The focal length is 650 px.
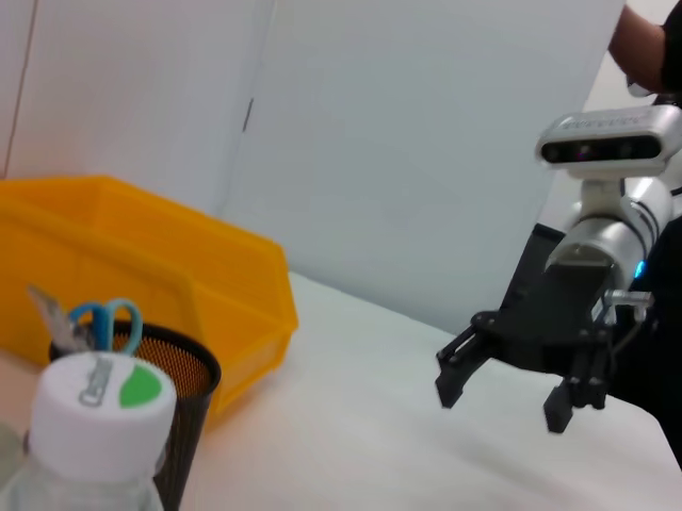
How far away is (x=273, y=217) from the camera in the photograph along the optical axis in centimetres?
89.3

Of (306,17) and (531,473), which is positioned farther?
(306,17)

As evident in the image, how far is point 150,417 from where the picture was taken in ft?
0.48

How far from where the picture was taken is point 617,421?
0.71 meters

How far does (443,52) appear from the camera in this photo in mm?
790

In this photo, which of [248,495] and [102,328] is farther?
[248,495]

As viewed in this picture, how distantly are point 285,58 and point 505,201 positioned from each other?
335mm

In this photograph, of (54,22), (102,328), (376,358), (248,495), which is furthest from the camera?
(376,358)

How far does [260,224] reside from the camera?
35.44 inches

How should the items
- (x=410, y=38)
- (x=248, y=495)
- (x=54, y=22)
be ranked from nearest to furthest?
(x=248, y=495) → (x=54, y=22) → (x=410, y=38)

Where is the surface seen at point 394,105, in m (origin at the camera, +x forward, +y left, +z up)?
(0.818, -0.077, 0.192)

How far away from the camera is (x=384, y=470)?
481 millimetres

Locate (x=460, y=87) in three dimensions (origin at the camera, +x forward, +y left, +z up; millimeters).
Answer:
(795, -155, 208)

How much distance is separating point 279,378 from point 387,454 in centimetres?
12.0

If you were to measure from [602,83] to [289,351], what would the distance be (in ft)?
6.90

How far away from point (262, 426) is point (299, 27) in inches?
21.04

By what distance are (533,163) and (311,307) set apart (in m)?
0.32

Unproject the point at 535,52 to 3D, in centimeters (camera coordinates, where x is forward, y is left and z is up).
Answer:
(76.9, -23.7, 24.2)

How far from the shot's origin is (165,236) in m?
0.56

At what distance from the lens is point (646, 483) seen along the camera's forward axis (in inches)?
23.31

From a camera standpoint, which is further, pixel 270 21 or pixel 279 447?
pixel 270 21

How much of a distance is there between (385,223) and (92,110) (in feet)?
1.35

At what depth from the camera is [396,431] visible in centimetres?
54.2
